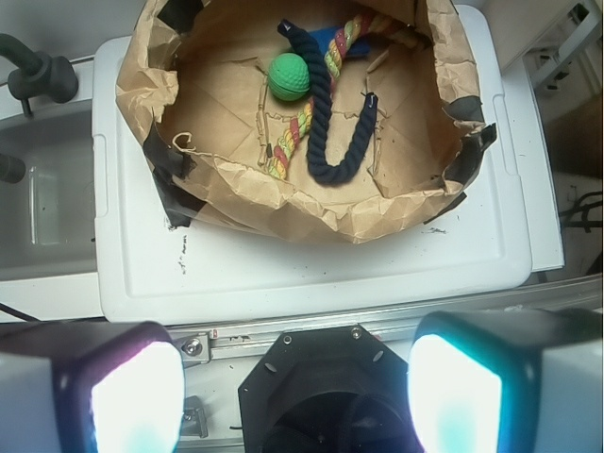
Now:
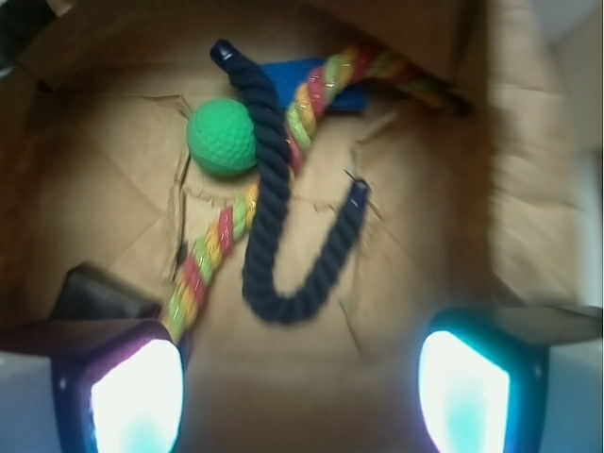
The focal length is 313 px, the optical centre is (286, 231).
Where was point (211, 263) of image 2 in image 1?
[289, 149]
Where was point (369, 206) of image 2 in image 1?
[378, 110]
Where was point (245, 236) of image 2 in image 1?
[306, 135]
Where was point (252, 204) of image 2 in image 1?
[309, 113]
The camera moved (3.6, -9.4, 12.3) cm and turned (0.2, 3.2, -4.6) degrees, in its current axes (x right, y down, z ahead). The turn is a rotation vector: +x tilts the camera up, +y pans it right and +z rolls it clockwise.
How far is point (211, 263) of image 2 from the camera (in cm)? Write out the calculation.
In image 1: (289, 149)
Lens distortion: small
Corrected for the turn = (289, 149) rotated by (-0.2, -3.2, 4.6) degrees = (278, 150)
Parallax in y = 150 - 263 = -113 px
Pixels from centre = 150 - 231 = -81 px
Depth = (focal length * move down - pixels from centre * move ahead) / parallax = (313 * (-9.4) - (-81) * 12.3) / (-113) = (-2942.2 - (-996.3)) / (-113) = -1945.9 / (-113) = 17.2 cm
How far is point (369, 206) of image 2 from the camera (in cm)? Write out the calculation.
In image 1: (378, 110)
Lens distortion: small
Corrected for the turn = (378, 110) rotated by (-0.2, -3.2, 4.6) degrees = (368, 120)
Parallax in y = 120 - 206 = -86 px
Pixels from centre = 120 - 231 = -111 px
Depth = (focal length * move down - pixels from centre * move ahead) / parallax = (313 * (-9.4) - (-111) * 12.3) / (-86) = (-2942.2 - (-1365.3)) / (-86) = -1576.9 / (-86) = 18.3 cm
